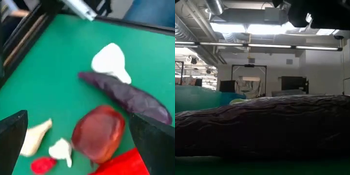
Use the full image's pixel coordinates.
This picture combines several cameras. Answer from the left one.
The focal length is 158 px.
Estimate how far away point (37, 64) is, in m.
0.353
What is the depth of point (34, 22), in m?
0.404
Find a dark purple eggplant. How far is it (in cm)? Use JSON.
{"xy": [126, 95], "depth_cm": 22.5}
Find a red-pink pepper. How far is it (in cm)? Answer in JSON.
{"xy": [128, 164], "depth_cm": 19.3}
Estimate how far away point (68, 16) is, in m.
0.386
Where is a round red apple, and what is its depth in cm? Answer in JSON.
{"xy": [98, 134], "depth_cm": 19.5}
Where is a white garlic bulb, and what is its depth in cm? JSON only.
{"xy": [111, 61], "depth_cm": 24.9}
